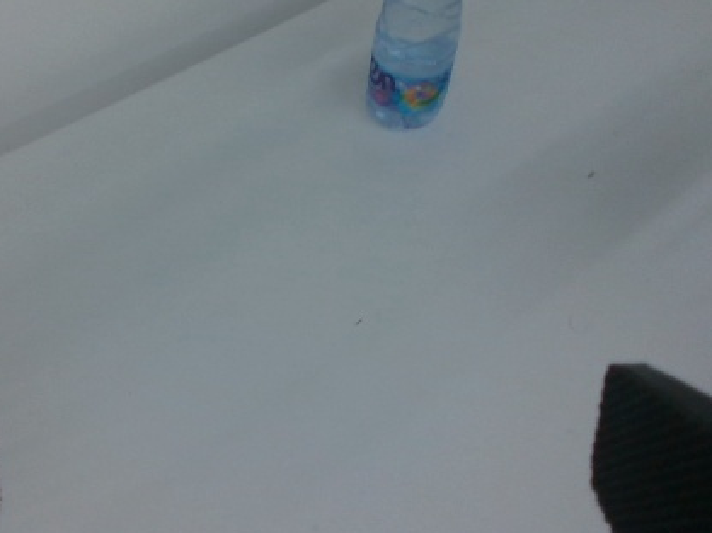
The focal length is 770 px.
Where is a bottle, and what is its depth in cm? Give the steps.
Position in the image: (418, 29)
Edge pixels: (376, 27), (457, 41)
Apparent size = √((457 − 376)² + (41 − 27)²) = 82 px
Actual size ≈ 6.2 cm
Depth = focal length × actual size / apparent size = 770 × 6.2 / 82 = 58.2 cm
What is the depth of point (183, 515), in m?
0.461
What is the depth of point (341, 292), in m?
0.549
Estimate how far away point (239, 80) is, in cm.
68.5
